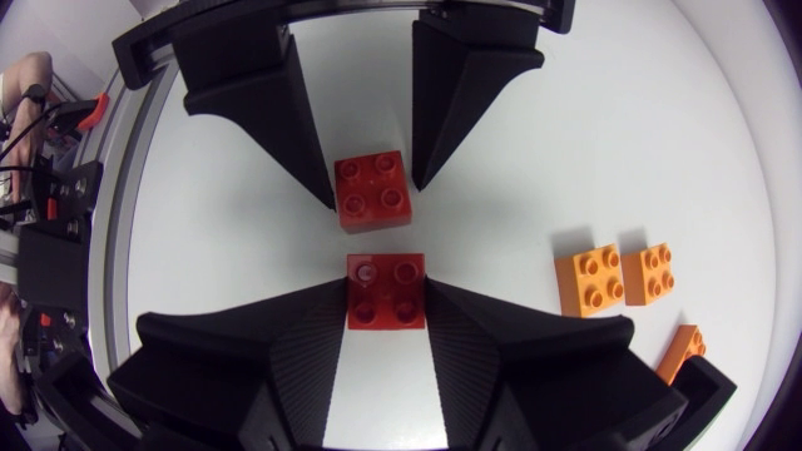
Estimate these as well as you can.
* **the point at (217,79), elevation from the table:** 9 cm.
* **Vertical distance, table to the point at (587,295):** 2 cm.
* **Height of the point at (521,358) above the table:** 9 cm.
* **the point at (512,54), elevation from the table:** 8 cm.
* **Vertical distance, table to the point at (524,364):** 9 cm.
